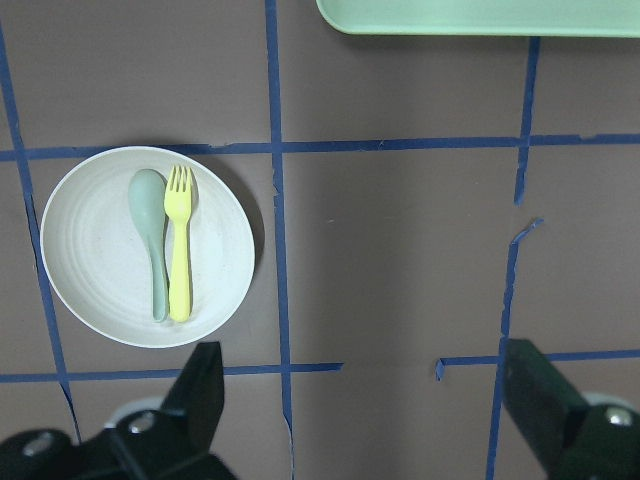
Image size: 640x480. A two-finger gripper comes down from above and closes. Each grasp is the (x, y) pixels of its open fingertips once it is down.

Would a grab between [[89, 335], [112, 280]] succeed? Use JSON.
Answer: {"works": true}

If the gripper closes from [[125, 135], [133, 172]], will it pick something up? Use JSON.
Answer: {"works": true}

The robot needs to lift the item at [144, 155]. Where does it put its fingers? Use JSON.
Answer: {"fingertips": [[165, 250], [199, 253]]}

